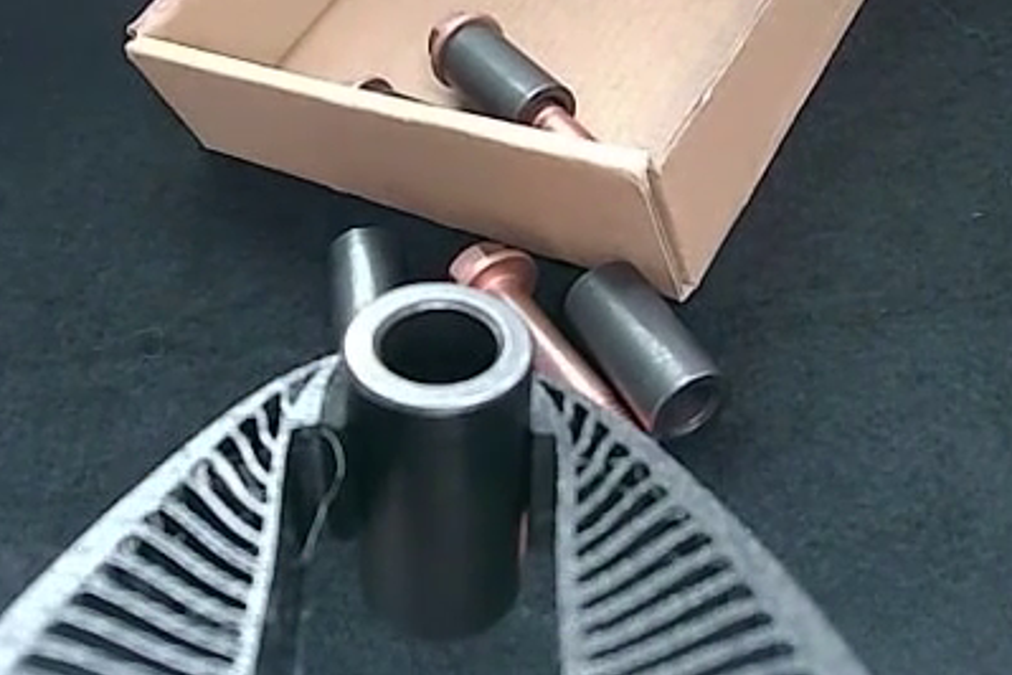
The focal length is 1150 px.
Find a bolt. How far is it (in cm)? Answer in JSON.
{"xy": [495, 267], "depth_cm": 23.7}
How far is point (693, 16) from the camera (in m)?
0.28
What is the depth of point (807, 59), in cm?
25.5
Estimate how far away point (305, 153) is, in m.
0.28
